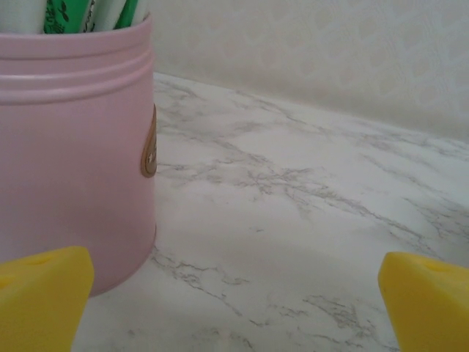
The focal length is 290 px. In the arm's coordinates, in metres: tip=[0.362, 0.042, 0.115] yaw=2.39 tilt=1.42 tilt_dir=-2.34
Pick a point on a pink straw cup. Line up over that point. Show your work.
Pink straw cup: pixel (73, 161)
Spot straight below the gripper: below the picture
Gap right in the picture ≈ -0.071 m
Gap up in the picture ≈ 0.041 m
Picture right, in the arm's axes = (cos(yaw), sin(yaw)) = (cos(2.39), sin(2.39)) = (-0.731, 0.683)
Picture up, in the arm's axes = (-sin(yaw), cos(yaw)) = (-0.683, -0.731)
Move = gap right × picture right + gap up × picture up = -0.071 × (-0.731, 0.683) + 0.041 × (-0.683, -0.731) = (0.024, -0.078) m
Goal = tip + move = (0.362, 0.042) + (0.024, -0.078) = (0.386, -0.036) m
Distance to move = √(0.024² + (-0.078)²) = 0.082 m
Lined up before the move (within 0.02 m)? 0.082 ≥ 0.02, so no
